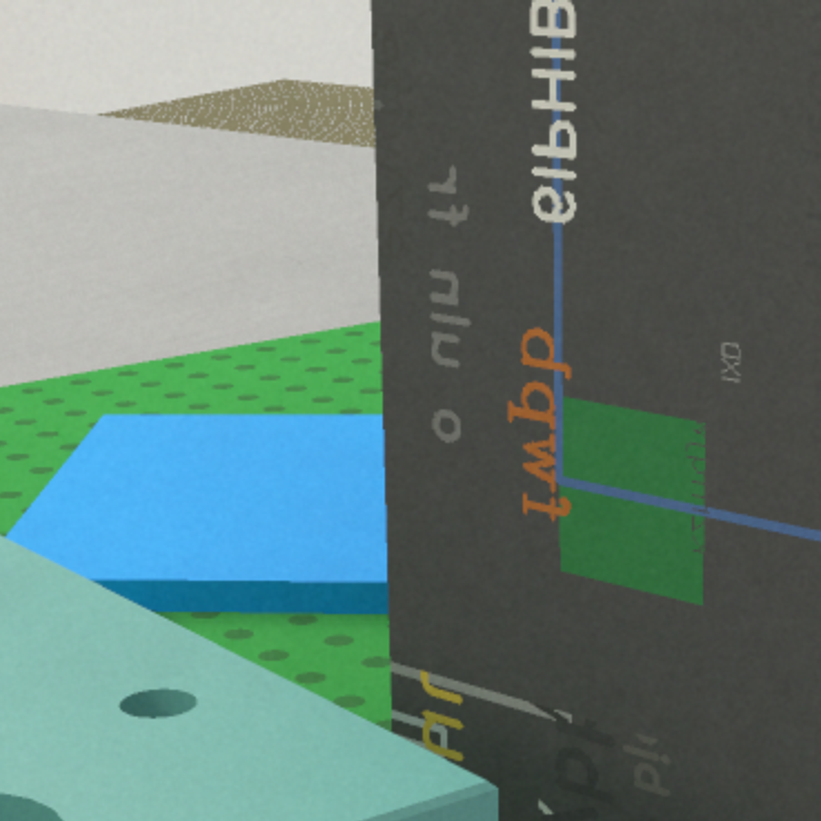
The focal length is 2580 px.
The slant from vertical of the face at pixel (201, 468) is 90 deg.
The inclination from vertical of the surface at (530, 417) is 0 deg.
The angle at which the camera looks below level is 15 deg.
